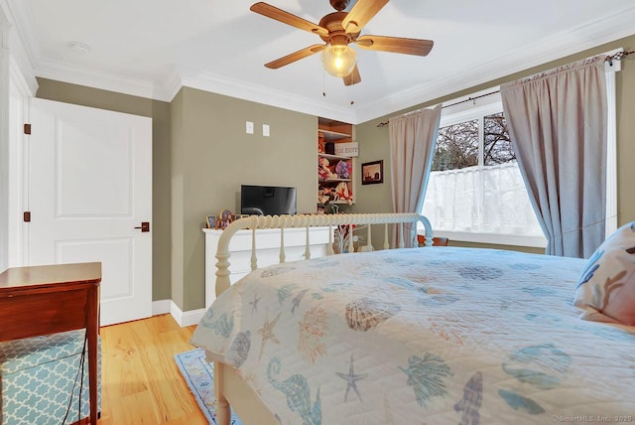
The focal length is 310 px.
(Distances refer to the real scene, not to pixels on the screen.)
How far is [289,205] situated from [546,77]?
251cm

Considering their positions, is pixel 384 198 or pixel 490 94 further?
pixel 384 198

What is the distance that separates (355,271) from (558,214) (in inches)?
79.8

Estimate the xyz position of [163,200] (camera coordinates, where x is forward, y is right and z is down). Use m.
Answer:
(3.22, -1.63, -0.13)

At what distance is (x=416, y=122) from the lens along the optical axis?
10.9 ft

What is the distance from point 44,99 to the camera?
102 inches

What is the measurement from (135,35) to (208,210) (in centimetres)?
151

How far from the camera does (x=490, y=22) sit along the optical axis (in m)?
2.15

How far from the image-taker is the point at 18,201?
2484mm

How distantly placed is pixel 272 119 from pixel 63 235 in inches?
88.2

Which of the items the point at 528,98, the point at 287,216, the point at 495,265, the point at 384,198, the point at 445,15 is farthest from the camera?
the point at 384,198

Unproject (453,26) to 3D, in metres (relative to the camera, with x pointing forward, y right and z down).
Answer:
(2.20, 0.98, -1.34)

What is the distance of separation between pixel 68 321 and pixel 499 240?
3.09 metres

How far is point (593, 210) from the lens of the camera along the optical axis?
2.14 meters

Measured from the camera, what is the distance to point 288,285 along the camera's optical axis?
1023 mm

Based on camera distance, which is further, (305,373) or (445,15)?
(445,15)

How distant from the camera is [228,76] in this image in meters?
2.99

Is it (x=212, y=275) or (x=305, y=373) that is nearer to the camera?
(x=305, y=373)

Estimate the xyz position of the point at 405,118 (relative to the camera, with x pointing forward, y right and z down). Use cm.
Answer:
(344, 99, -105)

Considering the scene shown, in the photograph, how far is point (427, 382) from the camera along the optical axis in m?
0.55

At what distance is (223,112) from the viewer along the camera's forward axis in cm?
309

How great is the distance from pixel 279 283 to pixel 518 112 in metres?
2.55

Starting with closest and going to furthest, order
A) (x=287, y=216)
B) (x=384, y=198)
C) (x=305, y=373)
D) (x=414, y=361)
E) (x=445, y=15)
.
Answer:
(x=414, y=361) → (x=305, y=373) → (x=287, y=216) → (x=445, y=15) → (x=384, y=198)
